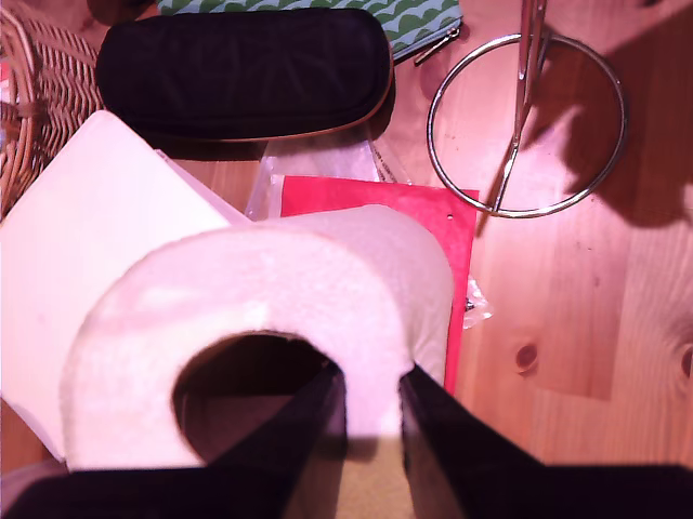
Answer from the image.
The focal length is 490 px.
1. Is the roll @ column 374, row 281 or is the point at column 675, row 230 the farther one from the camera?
the point at column 675, row 230
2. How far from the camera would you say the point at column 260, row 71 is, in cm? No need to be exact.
36 cm
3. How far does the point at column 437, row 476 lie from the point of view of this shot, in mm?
85 mm
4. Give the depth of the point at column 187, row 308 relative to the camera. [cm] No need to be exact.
12 cm
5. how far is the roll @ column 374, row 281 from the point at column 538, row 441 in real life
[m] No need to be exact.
0.28 m
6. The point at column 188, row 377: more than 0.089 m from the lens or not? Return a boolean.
true
